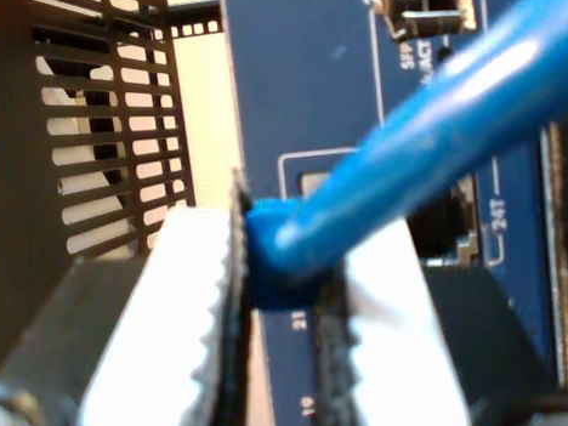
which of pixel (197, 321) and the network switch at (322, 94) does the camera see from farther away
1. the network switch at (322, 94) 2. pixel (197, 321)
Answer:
1
